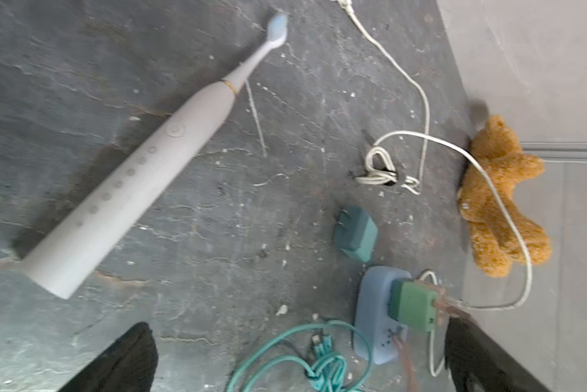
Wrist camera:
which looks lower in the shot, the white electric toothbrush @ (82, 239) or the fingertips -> the fingertips
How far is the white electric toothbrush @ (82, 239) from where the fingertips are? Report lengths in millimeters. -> 114 mm
